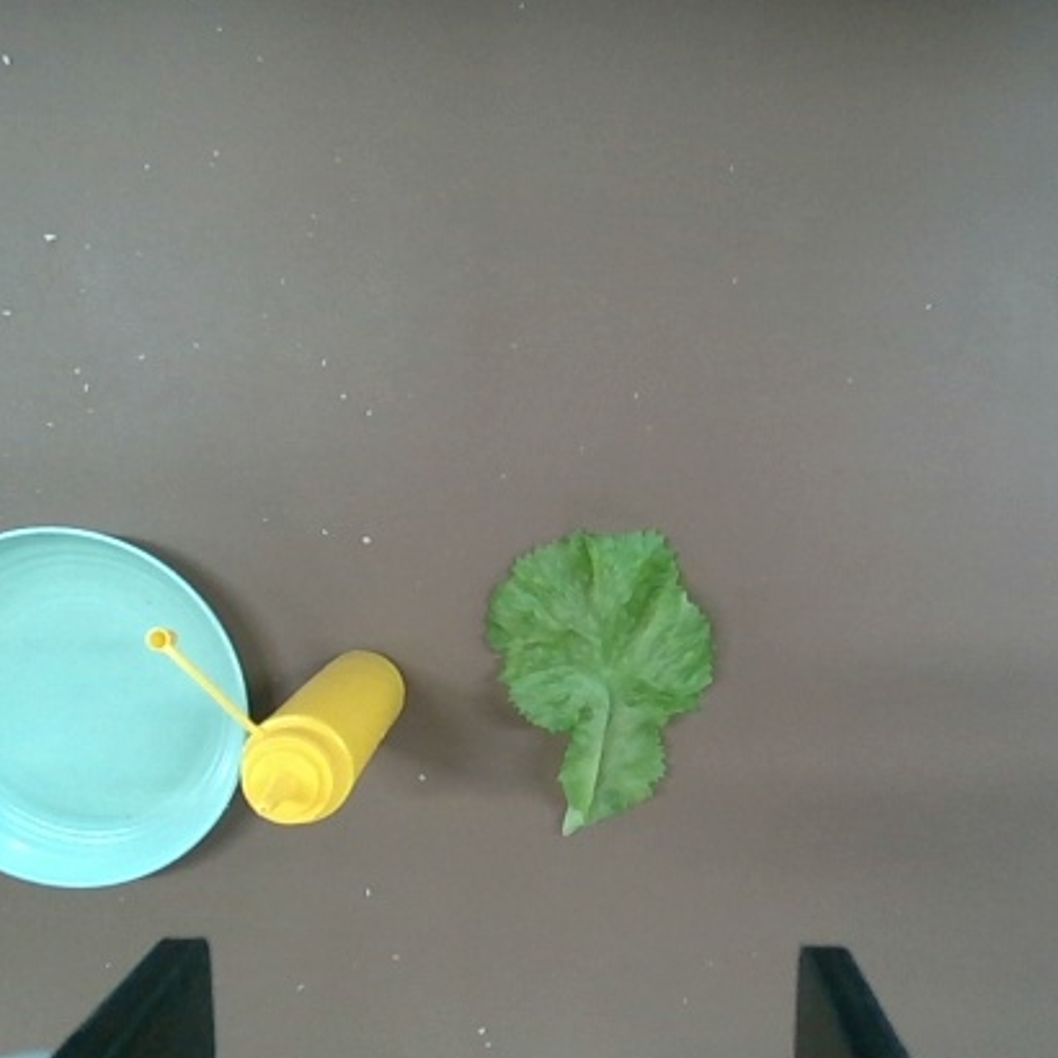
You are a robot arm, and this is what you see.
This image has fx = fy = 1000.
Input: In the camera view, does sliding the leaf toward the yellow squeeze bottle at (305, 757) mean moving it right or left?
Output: Left
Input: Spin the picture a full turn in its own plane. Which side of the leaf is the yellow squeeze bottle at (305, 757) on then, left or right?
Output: Left
